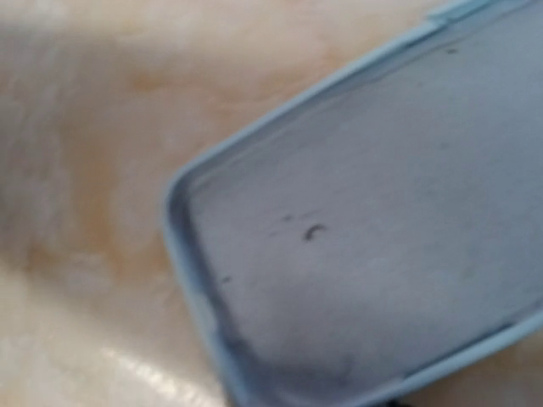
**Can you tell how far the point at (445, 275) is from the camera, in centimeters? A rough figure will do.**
Looks like 10 centimeters.

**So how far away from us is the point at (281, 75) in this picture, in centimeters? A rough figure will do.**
About 12 centimeters from the camera.

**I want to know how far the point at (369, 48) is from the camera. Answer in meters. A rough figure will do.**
Depth: 0.12 meters.

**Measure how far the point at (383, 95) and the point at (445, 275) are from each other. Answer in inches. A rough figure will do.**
It comes to 2 inches.

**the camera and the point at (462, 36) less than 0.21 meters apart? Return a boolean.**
true

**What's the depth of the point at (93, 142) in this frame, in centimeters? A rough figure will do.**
Estimated at 14 centimeters.

